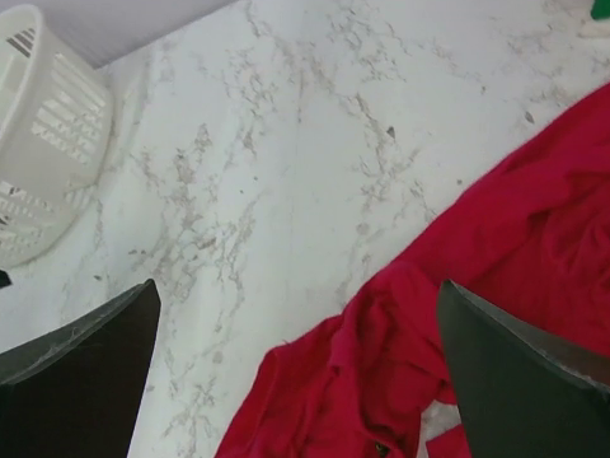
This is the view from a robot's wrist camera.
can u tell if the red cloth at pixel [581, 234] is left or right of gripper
Right, that's it.
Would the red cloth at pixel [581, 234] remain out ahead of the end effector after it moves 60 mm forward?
Yes.
